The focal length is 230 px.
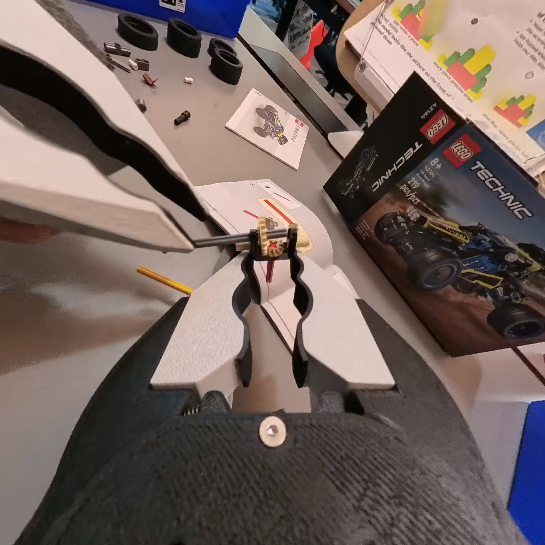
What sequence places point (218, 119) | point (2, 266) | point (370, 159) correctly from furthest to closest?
point (218, 119)
point (370, 159)
point (2, 266)

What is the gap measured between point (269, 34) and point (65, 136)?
673 mm

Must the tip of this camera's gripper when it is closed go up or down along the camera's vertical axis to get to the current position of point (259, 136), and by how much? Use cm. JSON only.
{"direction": "up", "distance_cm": 16.8}

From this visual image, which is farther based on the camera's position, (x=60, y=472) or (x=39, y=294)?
(x=39, y=294)

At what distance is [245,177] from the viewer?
0.832 feet

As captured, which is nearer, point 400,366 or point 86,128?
point 400,366

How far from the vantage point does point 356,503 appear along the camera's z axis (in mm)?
40

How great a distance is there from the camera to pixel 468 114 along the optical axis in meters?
0.266

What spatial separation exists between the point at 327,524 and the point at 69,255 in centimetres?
17.9

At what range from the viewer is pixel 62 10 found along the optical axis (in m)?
0.082

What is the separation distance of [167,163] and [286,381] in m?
0.153

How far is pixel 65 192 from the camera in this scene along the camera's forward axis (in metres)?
0.069

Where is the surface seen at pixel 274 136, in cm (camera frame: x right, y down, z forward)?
(0.3, -19.2, 32.2)

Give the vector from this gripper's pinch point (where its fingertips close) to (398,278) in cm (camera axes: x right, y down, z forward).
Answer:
(14.9, 2.1, 11.7)

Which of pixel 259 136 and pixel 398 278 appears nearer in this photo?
pixel 398 278

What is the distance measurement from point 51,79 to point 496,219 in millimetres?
289

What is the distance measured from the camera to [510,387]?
0.287 meters

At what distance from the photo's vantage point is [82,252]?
0.147 metres

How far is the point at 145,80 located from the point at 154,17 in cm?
17.5

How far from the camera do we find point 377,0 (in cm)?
29.2

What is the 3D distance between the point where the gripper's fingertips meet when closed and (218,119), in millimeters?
229

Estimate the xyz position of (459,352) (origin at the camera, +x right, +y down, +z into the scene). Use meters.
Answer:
(0.204, 0.087, 0.249)

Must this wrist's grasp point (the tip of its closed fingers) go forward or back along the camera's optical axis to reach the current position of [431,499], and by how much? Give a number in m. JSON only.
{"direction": "back", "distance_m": 0.112}

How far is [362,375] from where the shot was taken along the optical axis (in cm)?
6.5

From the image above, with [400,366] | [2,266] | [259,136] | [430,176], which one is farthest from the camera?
[259,136]

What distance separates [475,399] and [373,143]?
0.974ft

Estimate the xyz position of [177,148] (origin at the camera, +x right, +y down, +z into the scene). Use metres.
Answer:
(-0.095, -0.124, 0.228)
